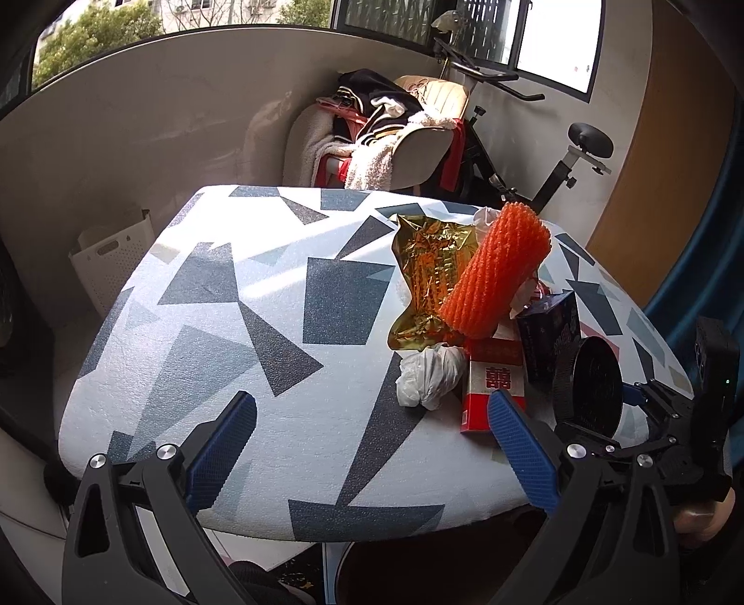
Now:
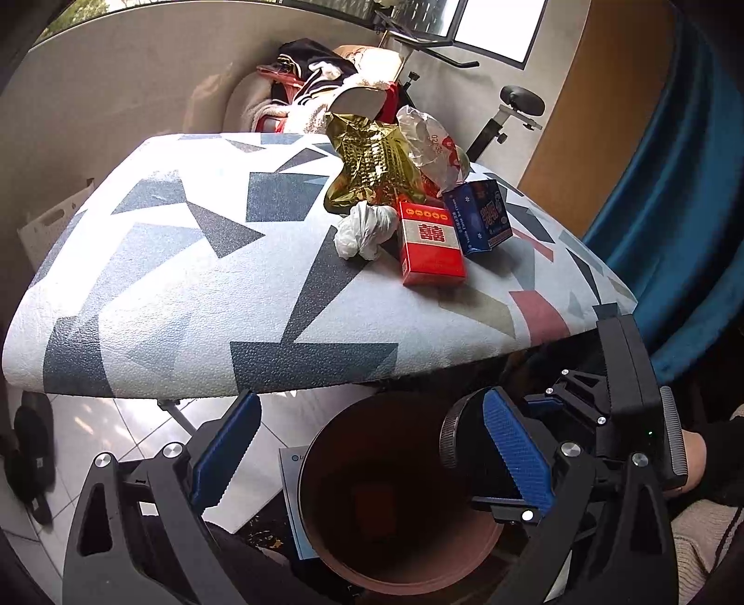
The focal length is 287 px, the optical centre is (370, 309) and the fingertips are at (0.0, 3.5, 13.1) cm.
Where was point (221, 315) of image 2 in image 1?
[280, 469]
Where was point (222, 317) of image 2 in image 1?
[281, 472]
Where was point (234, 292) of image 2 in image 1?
[291, 443]
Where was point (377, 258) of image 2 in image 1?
[438, 407]
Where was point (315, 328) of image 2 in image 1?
[370, 491]
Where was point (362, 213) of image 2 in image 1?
[427, 365]
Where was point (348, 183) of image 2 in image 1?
[415, 311]
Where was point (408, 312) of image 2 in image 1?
[460, 469]
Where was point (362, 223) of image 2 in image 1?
[427, 378]
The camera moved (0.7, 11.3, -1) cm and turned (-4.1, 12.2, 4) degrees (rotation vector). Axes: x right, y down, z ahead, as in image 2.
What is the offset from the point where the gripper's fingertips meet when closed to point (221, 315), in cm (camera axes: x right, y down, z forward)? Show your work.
In image 1: (280, 469)
Lens distortion: too large to triangulate
Estimated depth ≈ 18.9 cm
Right of the camera ≈ -10.8 cm
Down from the camera ≈ 0.4 cm
From the fingertips = (right, down, depth) - fingertips = (-10.8, 0.4, 18.9) - (0.0, 3.5, 13.1) = (-10.8, -3.1, 5.8) cm
Is that point where the fingertips would close? no
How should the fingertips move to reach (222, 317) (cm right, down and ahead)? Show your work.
In image 1: (281, 472)
Lens distortion: too large to triangulate
Estimated depth ≈ 18.8 cm
Right of the camera ≈ -10.7 cm
Down from the camera ≈ 0.6 cm
From the fingertips = (right, down, depth) - fingertips = (-10.7, 0.6, 18.8) - (0.0, 3.5, 13.1) = (-10.7, -2.9, 5.7) cm
Is that point where the fingertips would close? no
